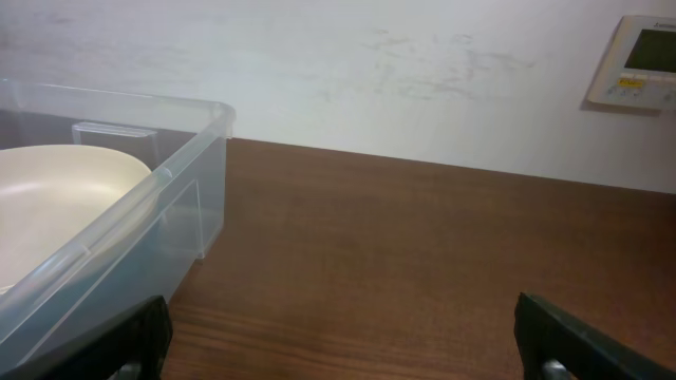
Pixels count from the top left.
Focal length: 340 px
### Pick the nearer of the spot at pixel column 389, row 303 and the spot at pixel column 394, row 162.
spot at pixel column 389, row 303

### Pick the nearer of the spot at pixel column 321, row 102 and the spot at pixel column 180, row 266.
spot at pixel column 180, row 266

### Pick the nearer of the spot at pixel column 532, row 343 and the spot at pixel column 297, row 159.
spot at pixel column 532, row 343

### please estimate depth for the spot at pixel column 345, row 54
Answer in metres. Leave out the unit.
0.556

### How far is the spot at pixel column 321, row 102 from the spot at pixel column 345, row 54? Answer in metres. Leave out the unit.
0.090

